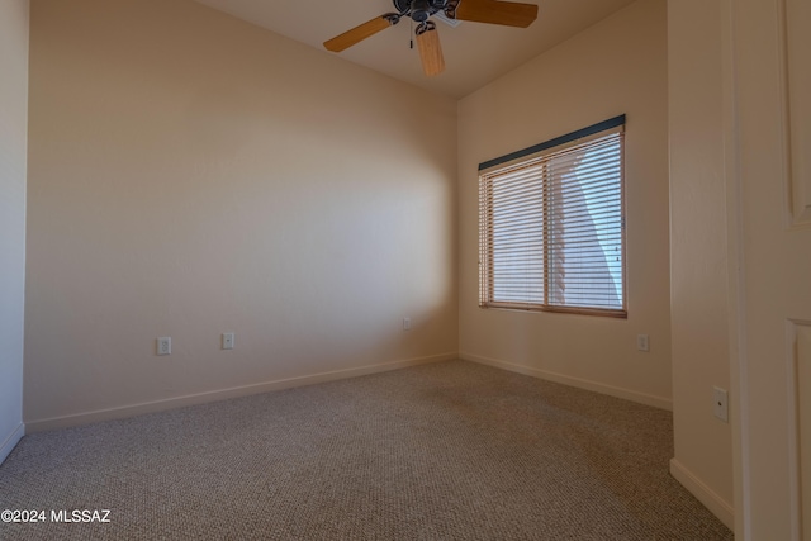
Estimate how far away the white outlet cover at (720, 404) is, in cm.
136.6
